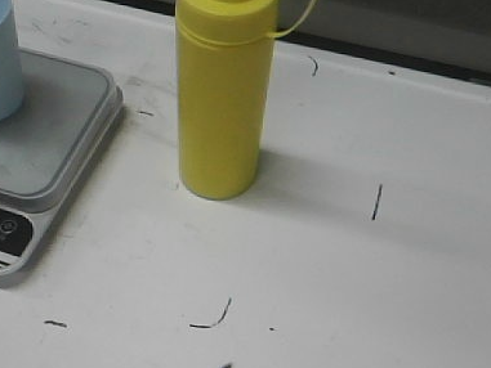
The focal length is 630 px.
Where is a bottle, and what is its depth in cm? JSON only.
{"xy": [226, 12], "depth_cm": 36.3}
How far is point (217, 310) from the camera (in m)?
0.45
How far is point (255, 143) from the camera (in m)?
0.47
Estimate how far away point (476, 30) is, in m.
0.54
